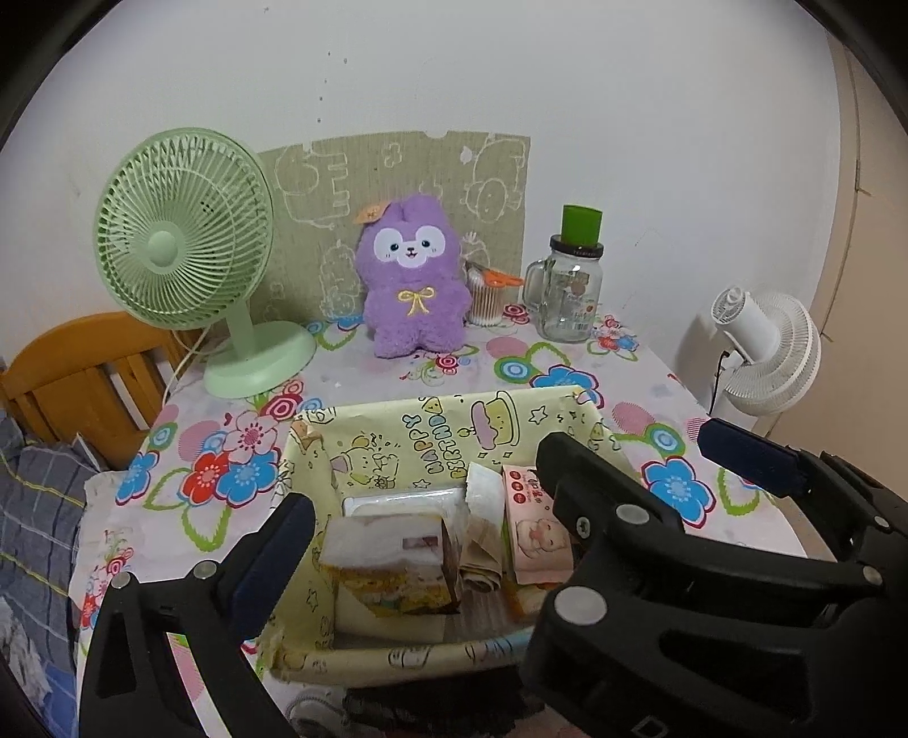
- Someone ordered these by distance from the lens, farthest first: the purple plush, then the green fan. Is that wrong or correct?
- Correct.
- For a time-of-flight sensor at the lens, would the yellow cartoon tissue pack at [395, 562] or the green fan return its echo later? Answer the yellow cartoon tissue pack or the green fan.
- The green fan.
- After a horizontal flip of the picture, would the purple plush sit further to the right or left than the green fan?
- Left.
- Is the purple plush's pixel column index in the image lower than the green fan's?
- No.
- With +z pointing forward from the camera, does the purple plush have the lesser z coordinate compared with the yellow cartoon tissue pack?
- No.
